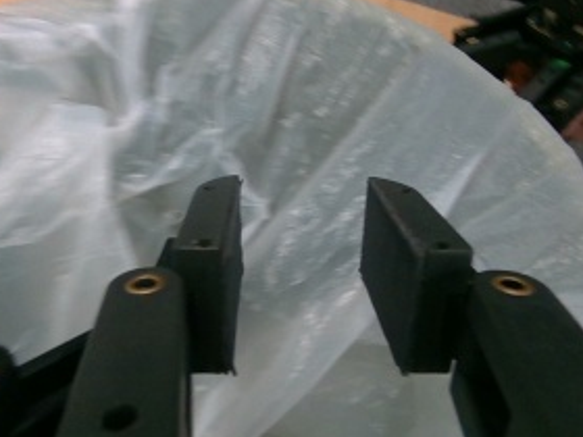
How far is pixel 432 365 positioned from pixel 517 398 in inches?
1.07

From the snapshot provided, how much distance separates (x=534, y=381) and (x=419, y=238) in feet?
0.102

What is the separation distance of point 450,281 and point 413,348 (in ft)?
0.050

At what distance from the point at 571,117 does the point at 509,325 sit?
254 mm

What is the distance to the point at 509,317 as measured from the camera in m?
0.069

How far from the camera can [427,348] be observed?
8.5cm

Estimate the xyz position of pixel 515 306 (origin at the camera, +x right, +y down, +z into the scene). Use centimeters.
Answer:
(3.5, 1.4, 7.2)

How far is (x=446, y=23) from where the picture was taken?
1.535 feet

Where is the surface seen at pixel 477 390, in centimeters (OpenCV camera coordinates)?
(3.0, 2.8, 7.2)

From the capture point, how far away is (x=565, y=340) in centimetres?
6.5

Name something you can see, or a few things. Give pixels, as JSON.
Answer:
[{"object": "bag", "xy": [148, 136]}]

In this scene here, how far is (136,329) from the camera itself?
0.211ft

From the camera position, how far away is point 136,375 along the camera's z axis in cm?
5.7

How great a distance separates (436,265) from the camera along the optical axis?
7.9 cm

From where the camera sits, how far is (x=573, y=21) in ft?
0.895
